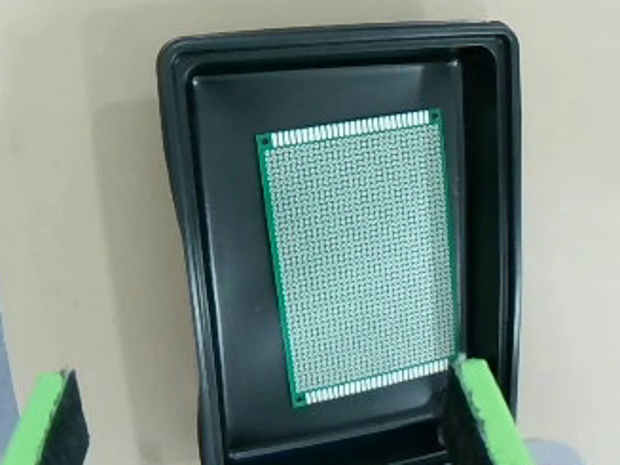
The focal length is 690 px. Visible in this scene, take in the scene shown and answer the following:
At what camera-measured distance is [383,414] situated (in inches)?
12.14

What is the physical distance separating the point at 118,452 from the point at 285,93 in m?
0.168

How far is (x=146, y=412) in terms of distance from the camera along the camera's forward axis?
278 mm

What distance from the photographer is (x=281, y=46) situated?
230 mm

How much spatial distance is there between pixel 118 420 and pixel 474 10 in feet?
0.763

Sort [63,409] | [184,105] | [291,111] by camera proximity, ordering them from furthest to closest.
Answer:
[291,111] → [184,105] → [63,409]

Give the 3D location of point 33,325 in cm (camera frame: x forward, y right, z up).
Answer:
(25.7, -11.0, -3.9)

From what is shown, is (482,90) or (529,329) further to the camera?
(529,329)

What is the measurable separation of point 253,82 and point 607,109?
17.7 cm

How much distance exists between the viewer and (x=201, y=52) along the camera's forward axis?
0.737 feet

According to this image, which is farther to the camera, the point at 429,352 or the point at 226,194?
the point at 429,352

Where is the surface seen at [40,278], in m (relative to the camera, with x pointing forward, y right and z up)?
(0.254, -0.105, -0.019)

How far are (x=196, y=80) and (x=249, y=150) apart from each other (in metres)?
0.035

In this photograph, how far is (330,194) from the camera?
0.911 ft

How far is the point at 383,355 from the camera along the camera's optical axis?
301 mm

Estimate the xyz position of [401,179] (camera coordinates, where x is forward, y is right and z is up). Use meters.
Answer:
(0.285, 0.038, 0.022)

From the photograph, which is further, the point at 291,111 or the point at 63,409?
the point at 291,111

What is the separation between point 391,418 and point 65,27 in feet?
0.723

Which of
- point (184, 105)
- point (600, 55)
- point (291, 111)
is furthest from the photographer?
point (600, 55)

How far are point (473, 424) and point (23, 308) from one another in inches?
7.77

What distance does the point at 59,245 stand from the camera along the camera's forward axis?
254mm

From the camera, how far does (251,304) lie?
279 mm

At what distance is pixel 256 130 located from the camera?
26.4 centimetres
